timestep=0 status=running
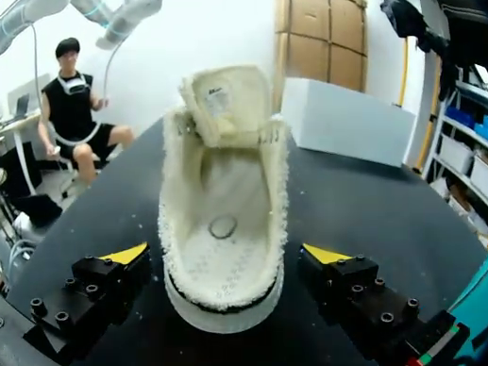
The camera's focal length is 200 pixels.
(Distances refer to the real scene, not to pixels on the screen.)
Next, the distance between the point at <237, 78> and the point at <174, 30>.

160.5 cm

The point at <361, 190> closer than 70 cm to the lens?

Yep

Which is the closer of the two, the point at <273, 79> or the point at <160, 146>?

The point at <160, 146>

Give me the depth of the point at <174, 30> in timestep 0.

118.5 cm

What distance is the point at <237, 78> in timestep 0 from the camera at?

17.0 cm

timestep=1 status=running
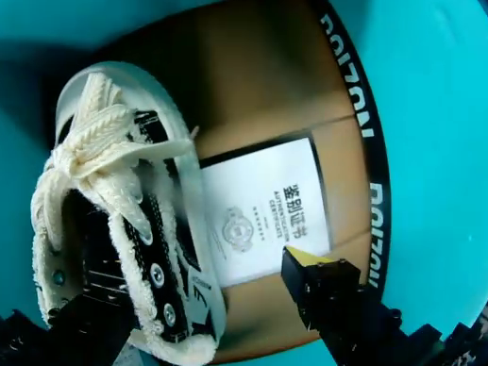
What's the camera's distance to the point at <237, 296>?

16.9 cm

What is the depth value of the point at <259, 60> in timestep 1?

13.9 cm

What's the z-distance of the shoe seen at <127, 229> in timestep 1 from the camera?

6.5 cm

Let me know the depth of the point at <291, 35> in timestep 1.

13.6 cm

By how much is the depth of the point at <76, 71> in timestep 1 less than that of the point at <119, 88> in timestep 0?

126.7 cm

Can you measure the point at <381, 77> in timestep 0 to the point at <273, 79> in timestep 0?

103.2 cm

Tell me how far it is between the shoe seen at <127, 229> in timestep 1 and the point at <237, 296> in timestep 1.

14.3 cm

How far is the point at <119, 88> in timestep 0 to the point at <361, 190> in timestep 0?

190.8 cm

